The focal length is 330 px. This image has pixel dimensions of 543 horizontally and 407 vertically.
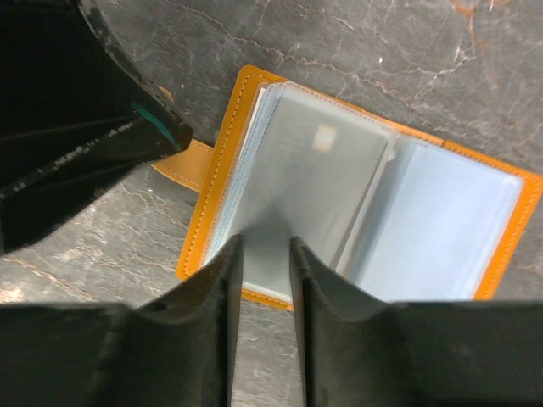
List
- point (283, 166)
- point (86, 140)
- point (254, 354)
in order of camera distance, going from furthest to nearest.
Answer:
point (254, 354)
point (283, 166)
point (86, 140)

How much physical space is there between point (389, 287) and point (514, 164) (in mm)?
90

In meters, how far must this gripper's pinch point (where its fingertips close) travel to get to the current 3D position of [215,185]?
0.036

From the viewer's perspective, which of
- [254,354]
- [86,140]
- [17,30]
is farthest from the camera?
[254,354]

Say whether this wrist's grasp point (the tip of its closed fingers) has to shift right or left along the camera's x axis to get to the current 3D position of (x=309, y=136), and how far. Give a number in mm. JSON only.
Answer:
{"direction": "right", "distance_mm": 20}

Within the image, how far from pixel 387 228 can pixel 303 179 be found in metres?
0.048

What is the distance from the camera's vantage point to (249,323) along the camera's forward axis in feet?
0.560

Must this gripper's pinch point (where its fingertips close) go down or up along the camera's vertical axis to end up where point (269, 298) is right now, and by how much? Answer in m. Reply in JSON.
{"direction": "down", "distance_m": 0.030}

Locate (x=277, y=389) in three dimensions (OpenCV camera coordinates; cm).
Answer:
(0.4, 10.0, 17.8)

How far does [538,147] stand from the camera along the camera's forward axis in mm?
168

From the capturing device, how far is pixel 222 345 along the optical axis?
0.083 m

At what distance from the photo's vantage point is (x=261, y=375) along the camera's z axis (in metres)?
0.176

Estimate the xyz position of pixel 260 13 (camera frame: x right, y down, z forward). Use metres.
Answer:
(-0.004, -0.085, 0.147)

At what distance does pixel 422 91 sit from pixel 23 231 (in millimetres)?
168

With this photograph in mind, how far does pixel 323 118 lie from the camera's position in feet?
0.490

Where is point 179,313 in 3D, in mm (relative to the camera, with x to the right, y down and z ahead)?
(-19, 23, 70)

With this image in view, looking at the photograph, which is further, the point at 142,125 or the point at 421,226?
the point at 421,226

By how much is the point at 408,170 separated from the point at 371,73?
0.049 m

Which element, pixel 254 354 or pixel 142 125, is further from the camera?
pixel 254 354

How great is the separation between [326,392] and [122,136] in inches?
3.64

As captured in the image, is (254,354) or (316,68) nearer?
(316,68)

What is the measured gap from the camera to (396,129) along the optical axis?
15.9 centimetres

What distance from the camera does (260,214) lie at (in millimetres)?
155

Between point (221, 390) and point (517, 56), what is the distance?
0.194m

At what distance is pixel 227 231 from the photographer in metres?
0.155

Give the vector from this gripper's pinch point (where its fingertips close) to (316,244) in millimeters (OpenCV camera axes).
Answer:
(24, 2, 10)

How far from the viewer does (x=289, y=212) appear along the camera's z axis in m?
0.155
